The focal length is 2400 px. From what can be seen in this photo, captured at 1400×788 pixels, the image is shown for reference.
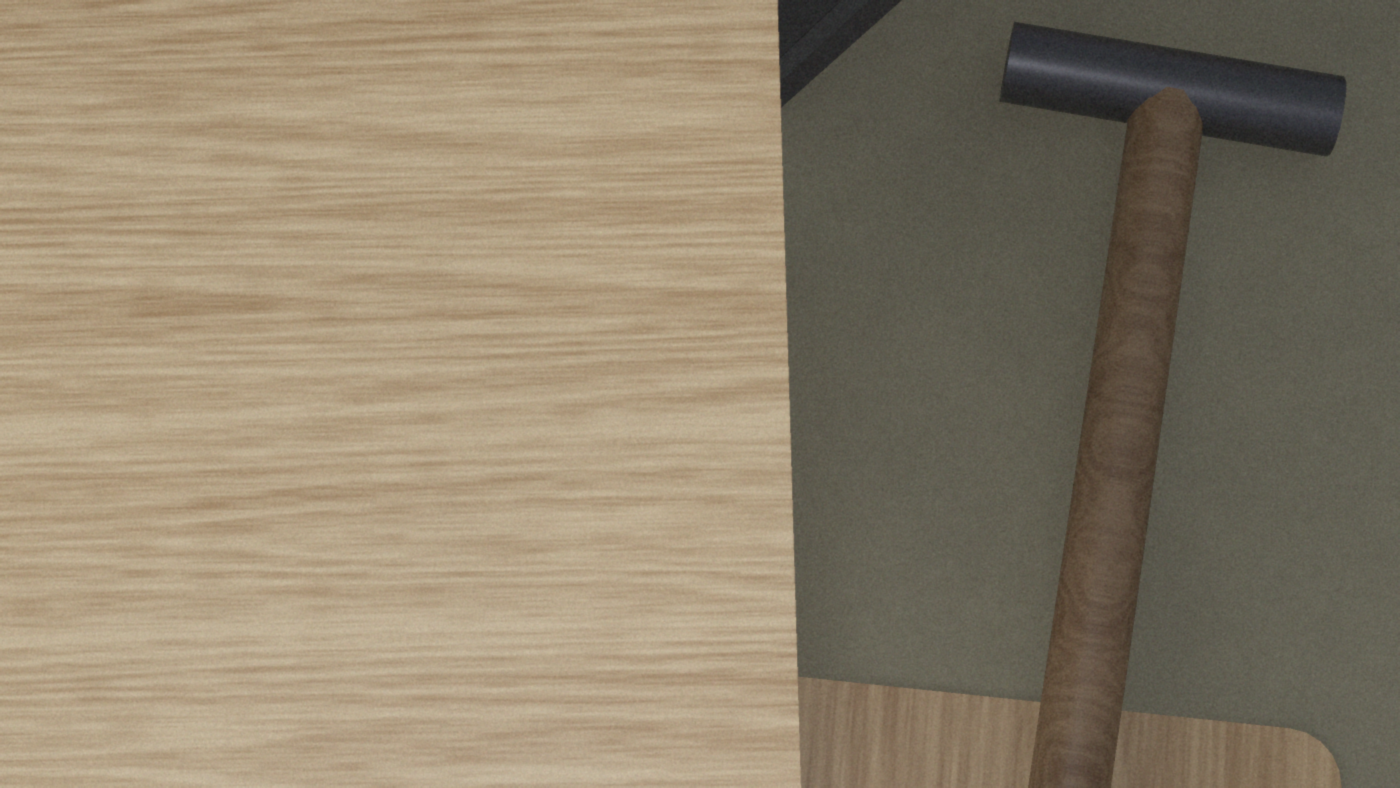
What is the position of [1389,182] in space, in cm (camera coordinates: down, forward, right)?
(-7.1, 80.5, 23.1)

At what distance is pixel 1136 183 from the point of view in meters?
0.780

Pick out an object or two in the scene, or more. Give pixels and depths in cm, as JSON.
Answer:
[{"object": "hammer", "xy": [1136, 333], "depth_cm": 76.3}]

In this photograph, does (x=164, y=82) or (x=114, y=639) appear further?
(x=164, y=82)

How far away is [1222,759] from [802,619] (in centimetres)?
13.8

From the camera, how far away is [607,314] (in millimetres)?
443

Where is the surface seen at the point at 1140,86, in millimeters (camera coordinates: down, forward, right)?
(-101, 788, 145)

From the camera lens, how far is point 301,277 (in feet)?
1.464

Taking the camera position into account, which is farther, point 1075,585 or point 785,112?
point 785,112

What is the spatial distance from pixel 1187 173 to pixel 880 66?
0.112 metres

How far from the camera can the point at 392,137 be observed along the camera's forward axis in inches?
17.87

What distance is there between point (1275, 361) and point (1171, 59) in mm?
105

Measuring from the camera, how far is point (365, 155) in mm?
453

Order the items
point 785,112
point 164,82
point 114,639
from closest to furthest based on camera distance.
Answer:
point 114,639, point 164,82, point 785,112

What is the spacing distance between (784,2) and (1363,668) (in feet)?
0.917

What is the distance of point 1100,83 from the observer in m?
0.789

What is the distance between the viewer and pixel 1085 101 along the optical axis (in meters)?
0.793

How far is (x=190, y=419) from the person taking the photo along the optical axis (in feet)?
1.439
